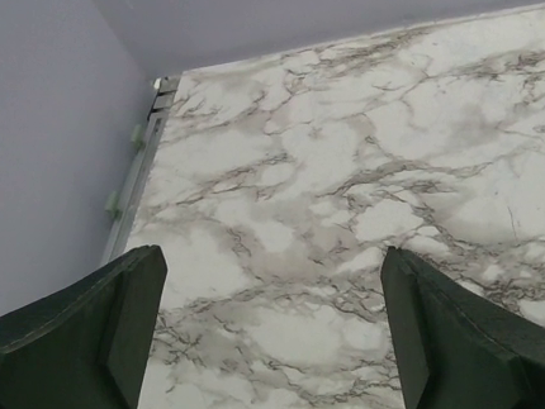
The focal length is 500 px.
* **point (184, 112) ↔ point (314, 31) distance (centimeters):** 19
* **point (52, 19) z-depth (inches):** 21
